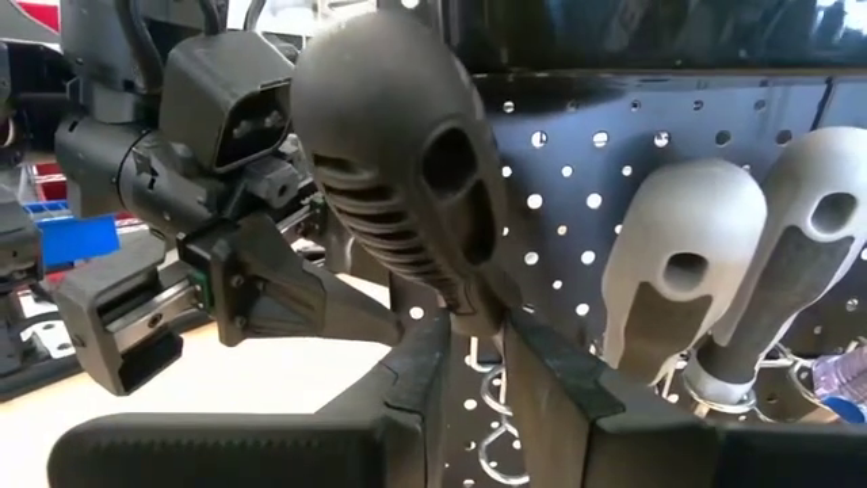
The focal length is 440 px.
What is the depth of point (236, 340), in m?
0.198
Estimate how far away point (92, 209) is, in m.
0.229
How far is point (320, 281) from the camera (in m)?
0.185
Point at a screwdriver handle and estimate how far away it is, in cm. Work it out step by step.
Location: (687, 239)
Edges: (618, 239), (733, 296)
Apparent span = sqrt((733 - 618)^2 + (296 - 239)^2) = 128 px
Real span ≈ 2.7 cm
Depth = focal length * real span / apparent span = 440 * 2.7 / 128 = 9.3 cm
